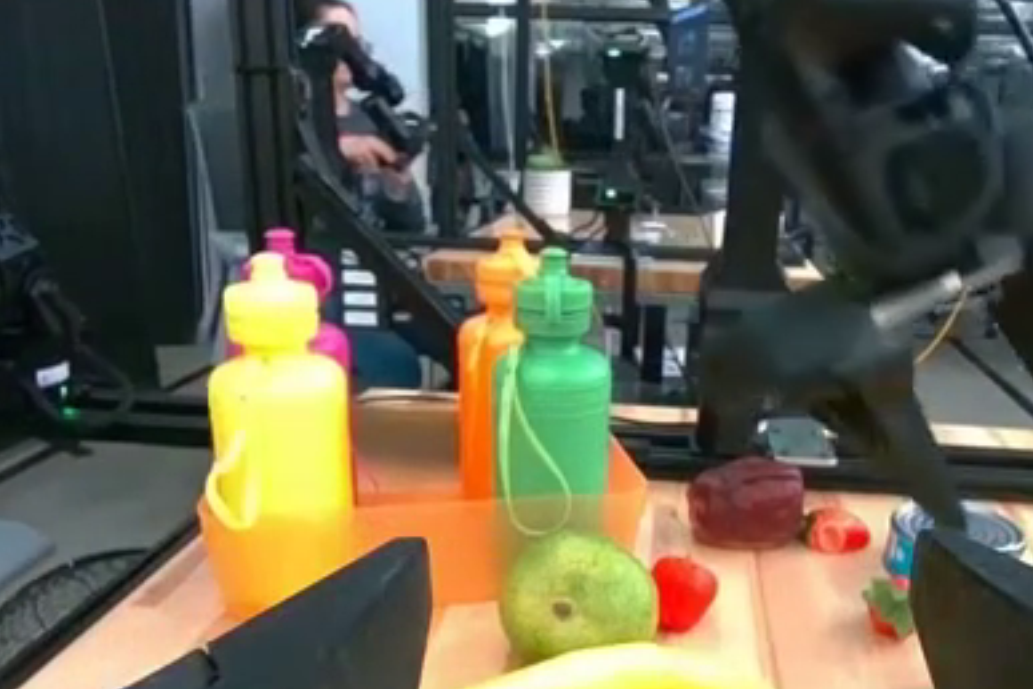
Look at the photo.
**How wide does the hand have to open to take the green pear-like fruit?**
7.6 cm.

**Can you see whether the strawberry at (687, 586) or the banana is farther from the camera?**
The strawberry.

